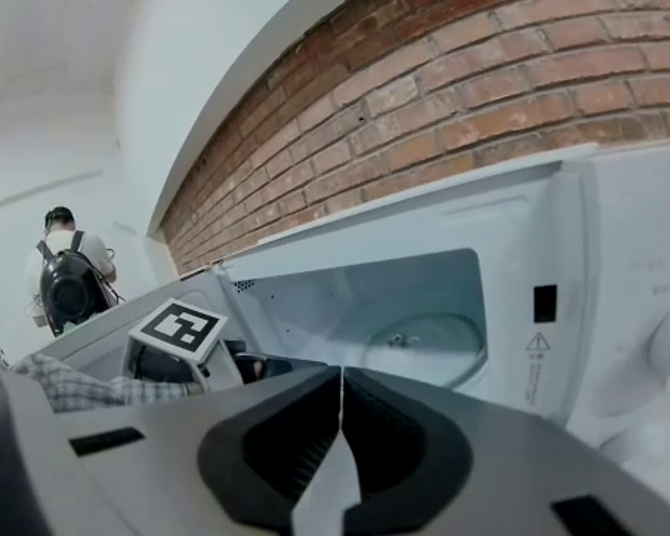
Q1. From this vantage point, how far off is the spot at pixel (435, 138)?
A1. 34.5 centimeters, roughly.

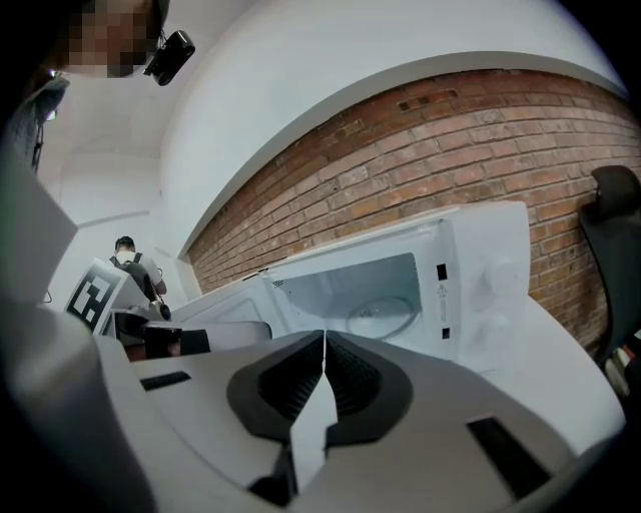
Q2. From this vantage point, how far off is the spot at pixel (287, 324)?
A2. 33.5 centimeters, roughly.

